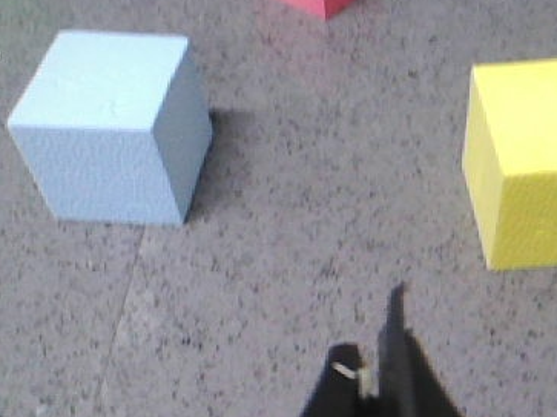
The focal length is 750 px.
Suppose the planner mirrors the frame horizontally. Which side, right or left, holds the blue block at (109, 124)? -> right
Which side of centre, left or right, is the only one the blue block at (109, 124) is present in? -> left
